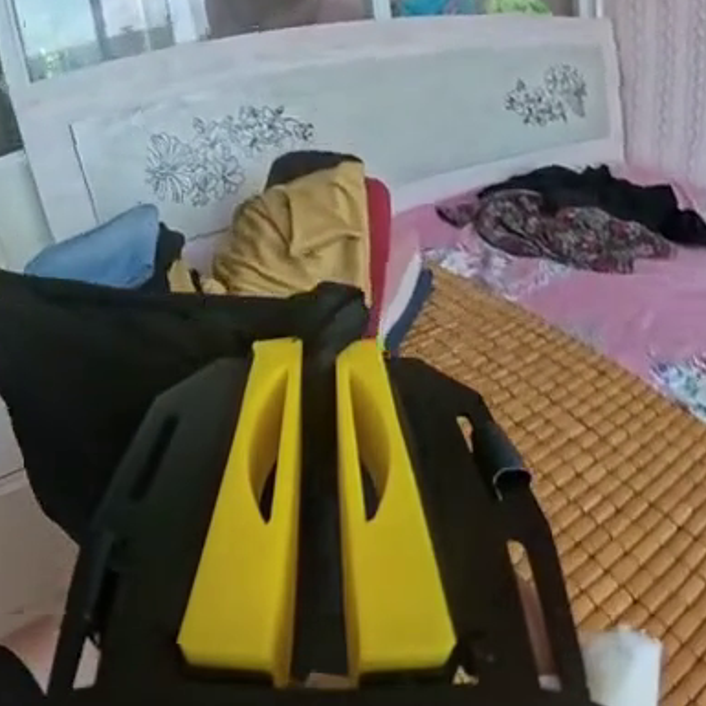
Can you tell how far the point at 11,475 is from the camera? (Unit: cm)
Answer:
145.4cm or so.
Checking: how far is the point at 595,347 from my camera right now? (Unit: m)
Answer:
About 0.881m.
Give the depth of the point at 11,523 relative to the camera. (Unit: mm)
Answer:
I'd estimate 1341mm.
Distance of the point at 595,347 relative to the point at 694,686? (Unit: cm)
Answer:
The distance is about 60.2cm.
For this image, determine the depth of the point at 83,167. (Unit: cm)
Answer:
About 99.5cm from the camera.
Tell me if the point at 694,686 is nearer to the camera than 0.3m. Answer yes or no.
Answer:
No.
